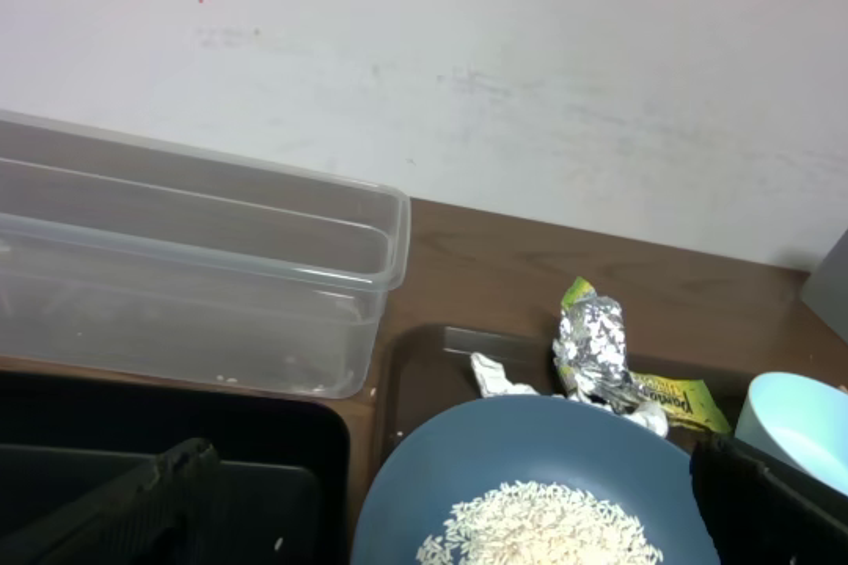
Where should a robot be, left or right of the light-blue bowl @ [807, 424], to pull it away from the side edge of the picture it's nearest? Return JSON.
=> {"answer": "left"}
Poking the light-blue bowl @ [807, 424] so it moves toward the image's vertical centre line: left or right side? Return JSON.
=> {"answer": "right"}
